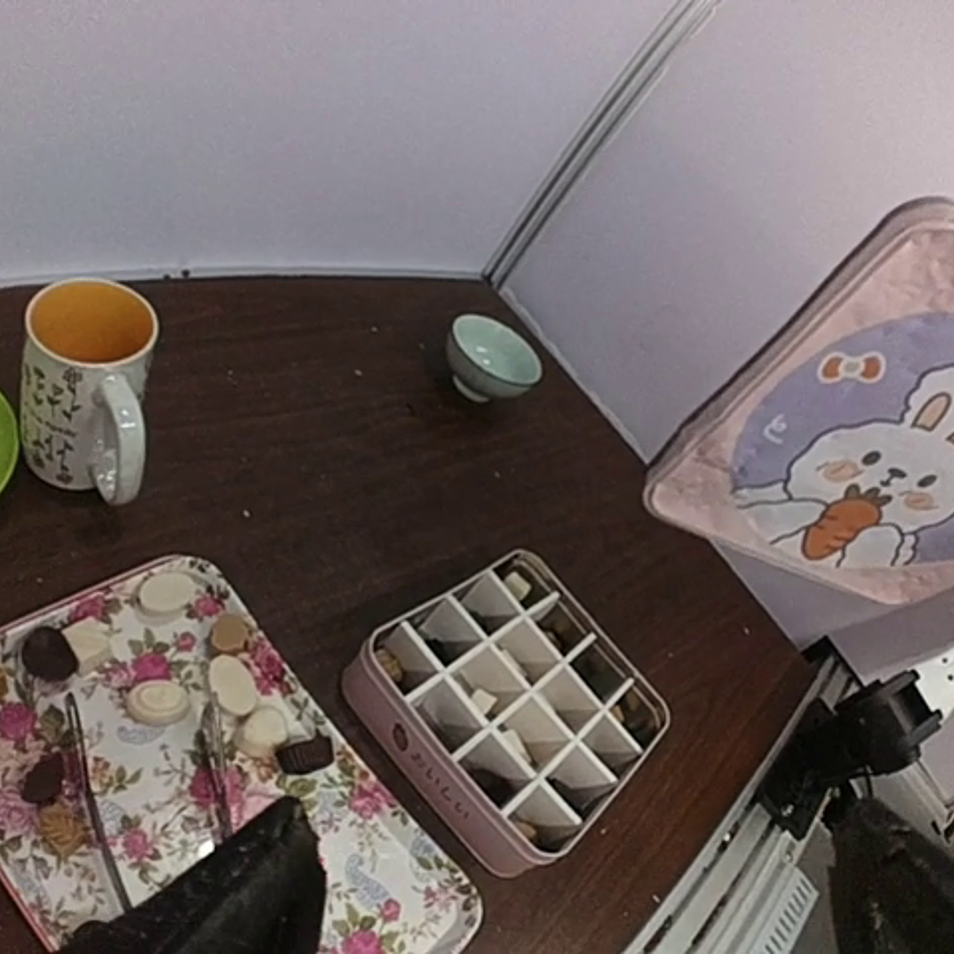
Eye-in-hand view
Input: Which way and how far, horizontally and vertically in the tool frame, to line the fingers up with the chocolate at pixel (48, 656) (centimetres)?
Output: left by 29.2 cm, down by 11.2 cm
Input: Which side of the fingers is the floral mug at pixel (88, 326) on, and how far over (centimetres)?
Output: left by 32.3 cm
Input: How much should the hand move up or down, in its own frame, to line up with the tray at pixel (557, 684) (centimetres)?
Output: down by 23.8 cm
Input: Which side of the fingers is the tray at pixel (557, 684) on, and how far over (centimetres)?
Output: left by 1.5 cm
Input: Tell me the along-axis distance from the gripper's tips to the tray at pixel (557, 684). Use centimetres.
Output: about 31.8 cm
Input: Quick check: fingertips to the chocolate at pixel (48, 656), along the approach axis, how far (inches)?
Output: about 6.2 in
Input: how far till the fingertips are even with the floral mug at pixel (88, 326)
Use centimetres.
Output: about 30.1 cm
